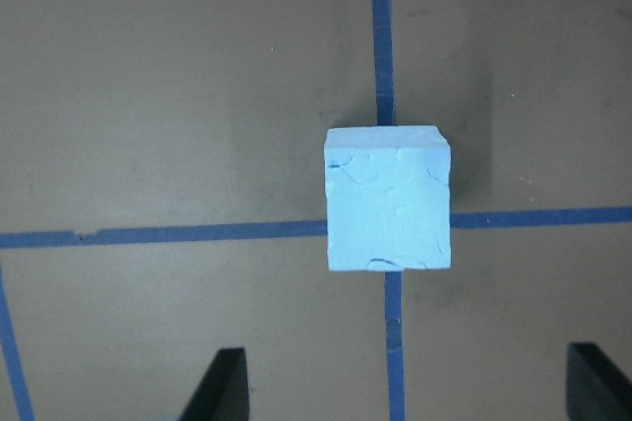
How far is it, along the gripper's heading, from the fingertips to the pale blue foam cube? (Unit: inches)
~3.5 inches.
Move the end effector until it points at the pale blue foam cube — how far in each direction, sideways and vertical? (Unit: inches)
Left: 0.1 inches, up: 1.8 inches.
